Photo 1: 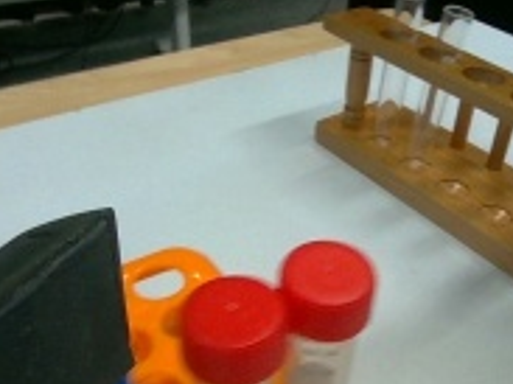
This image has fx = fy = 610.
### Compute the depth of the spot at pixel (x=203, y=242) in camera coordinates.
32.2 cm

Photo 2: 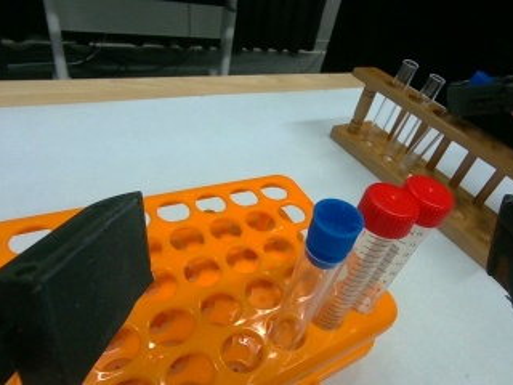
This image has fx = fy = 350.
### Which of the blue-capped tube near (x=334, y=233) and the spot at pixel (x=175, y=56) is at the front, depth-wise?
the blue-capped tube near (x=334, y=233)

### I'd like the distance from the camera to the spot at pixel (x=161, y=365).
13.8 cm

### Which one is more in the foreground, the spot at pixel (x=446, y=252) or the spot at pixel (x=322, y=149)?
the spot at pixel (x=446, y=252)

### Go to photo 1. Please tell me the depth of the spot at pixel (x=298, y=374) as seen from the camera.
13.4 cm

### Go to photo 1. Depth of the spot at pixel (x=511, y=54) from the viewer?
53.0 cm

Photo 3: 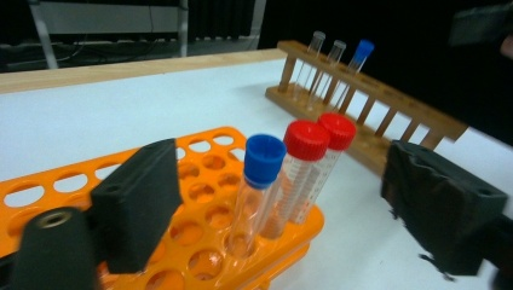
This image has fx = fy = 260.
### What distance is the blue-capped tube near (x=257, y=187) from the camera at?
10.7 cm

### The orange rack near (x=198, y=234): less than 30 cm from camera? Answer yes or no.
yes

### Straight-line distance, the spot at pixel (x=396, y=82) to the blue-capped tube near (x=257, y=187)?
107.9 cm

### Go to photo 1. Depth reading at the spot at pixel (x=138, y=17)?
226.1 cm

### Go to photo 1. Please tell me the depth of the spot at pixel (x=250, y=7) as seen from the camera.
243.9 cm

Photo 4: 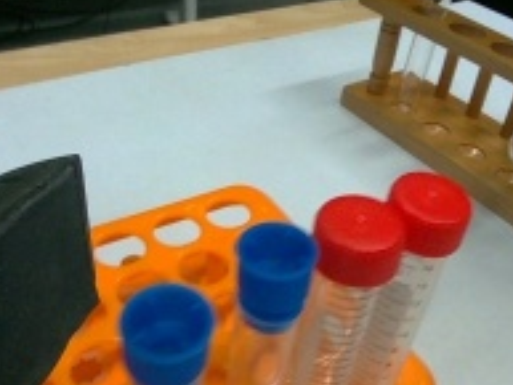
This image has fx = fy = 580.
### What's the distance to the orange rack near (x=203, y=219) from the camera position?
23.5 cm

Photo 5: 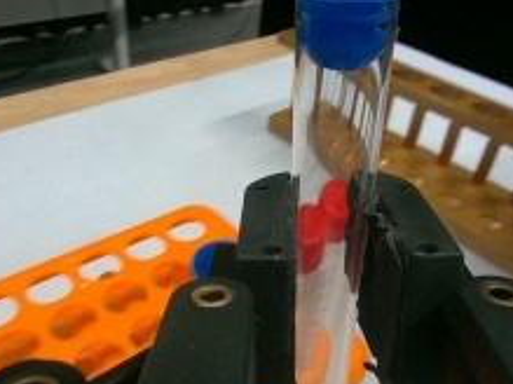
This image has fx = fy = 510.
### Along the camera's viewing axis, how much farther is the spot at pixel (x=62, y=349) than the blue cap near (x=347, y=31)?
13.0 cm

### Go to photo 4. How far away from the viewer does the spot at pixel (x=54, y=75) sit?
45.5 cm

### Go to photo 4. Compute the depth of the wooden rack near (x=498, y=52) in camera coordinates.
31.1 cm

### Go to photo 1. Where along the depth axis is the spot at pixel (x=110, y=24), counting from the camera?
220.2 cm

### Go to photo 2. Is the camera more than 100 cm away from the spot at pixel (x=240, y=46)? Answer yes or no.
yes

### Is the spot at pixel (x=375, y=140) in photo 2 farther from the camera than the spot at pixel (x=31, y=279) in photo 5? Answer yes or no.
yes

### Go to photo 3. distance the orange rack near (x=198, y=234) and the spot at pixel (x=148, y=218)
8.8 cm

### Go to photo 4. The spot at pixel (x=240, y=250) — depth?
11.6 cm

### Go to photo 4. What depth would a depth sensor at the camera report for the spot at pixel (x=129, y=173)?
33.5 cm

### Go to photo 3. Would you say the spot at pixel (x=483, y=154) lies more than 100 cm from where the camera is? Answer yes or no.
no

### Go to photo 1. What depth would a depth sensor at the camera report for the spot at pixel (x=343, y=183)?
36.6 cm

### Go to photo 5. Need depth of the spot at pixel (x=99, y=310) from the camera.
20.7 cm

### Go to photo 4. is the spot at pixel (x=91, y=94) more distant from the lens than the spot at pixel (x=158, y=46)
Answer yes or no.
no

